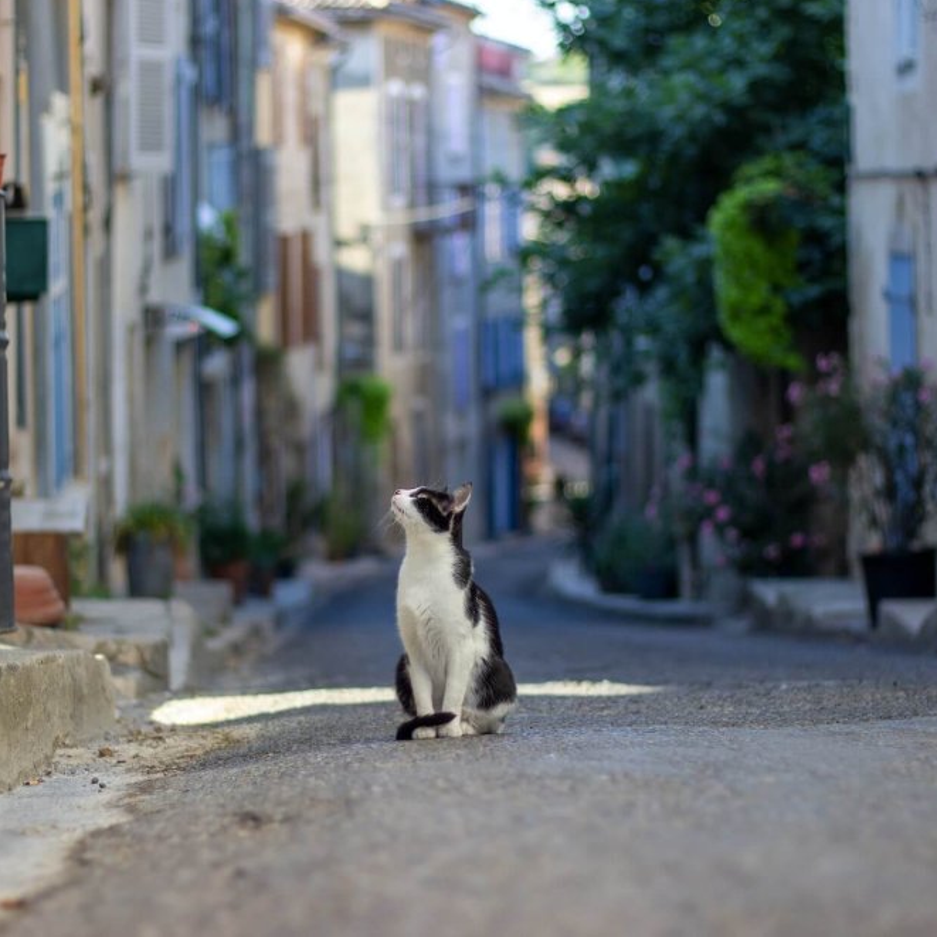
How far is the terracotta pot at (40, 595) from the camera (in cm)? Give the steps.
Endpoints: (39, 566), (39, 626)
True size ~ 26.7 cm
Size in the image = 626 - 566 = 60 px
Focal length ~ 2300 px
Distance from the camera = focal length * true size / size in the image = 2300 * 26.7 / 60 = 1023.5 cm
